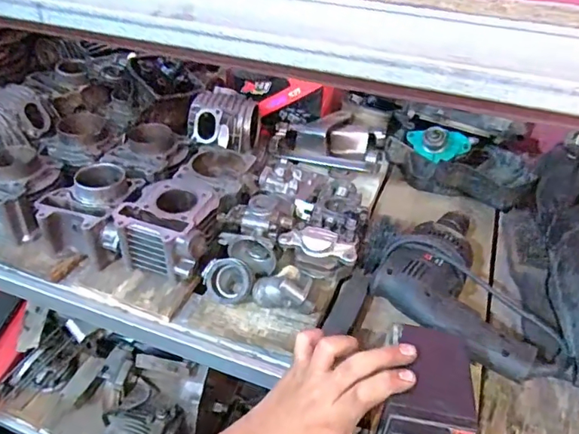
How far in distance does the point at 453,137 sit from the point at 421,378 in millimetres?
486

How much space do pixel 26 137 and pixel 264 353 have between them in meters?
0.507

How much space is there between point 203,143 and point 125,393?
0.490 meters

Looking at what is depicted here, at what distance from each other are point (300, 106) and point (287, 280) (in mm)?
420

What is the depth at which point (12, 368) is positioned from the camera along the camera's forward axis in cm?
108.7

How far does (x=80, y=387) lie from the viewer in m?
1.092

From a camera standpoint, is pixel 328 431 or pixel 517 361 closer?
pixel 328 431

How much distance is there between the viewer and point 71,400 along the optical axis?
3.558ft

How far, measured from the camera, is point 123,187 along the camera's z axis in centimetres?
65.3

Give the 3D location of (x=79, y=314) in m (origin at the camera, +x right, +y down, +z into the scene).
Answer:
(-0.458, 0.213, 1.071)

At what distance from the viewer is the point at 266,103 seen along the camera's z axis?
0.843 m

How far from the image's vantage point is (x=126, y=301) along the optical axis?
0.601 m

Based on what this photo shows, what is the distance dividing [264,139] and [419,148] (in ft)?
0.878

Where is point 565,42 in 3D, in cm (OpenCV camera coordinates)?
(13.8, -8.7, 24.6)

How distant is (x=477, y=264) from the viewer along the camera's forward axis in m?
0.662

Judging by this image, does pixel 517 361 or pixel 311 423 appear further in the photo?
pixel 517 361

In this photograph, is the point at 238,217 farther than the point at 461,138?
No

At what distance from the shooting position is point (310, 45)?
270 millimetres

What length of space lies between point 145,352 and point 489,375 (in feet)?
2.124

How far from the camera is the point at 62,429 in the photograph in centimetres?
106.2

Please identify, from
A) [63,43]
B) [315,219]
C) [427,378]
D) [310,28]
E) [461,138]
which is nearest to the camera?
[310,28]

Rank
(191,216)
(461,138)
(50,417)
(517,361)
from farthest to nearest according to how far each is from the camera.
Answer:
(50,417) > (461,138) > (191,216) > (517,361)

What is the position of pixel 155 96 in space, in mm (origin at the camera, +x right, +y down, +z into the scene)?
(-206, -185, 756)
